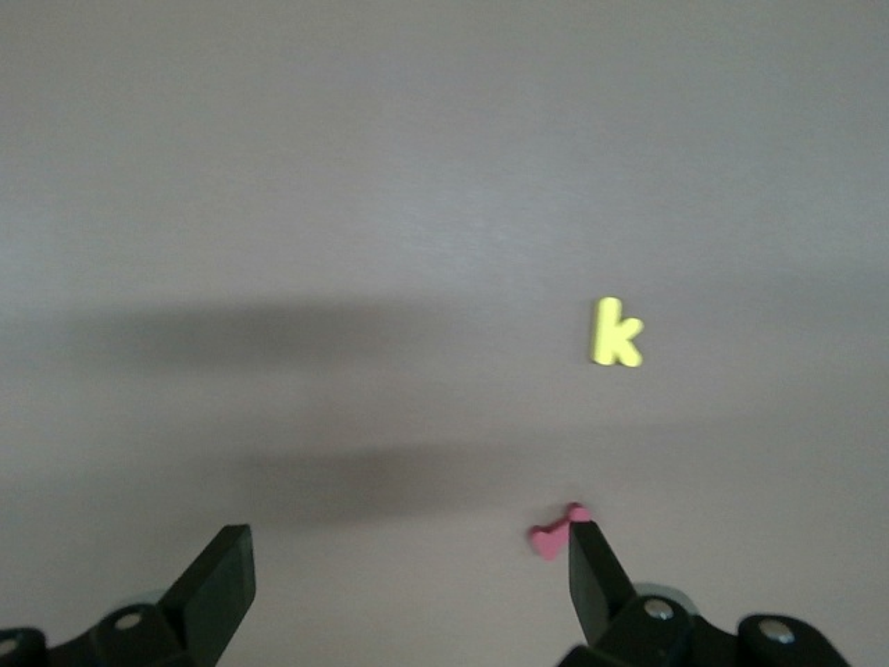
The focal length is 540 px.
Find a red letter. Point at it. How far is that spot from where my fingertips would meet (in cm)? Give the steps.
Where the fingertips would meet: pixel (411, 531), depth ~ 16.4 cm
Red letter: pixel (552, 537), depth ~ 27.1 cm
Forward = object depth - fingertip depth = 27.1 - 16.4 = 10.7 cm
Right of the fingertips ~ 6.4 cm
Down from the fingertips ~ 4.2 cm
Straight-line distance = sqrt(forward**2 + right**2 + down**2) = sqrt(10.7**2 + 6.4**2 + 4.2**2) = 13.2 cm
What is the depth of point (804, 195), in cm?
27.2
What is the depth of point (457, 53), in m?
0.25
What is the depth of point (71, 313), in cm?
24.5
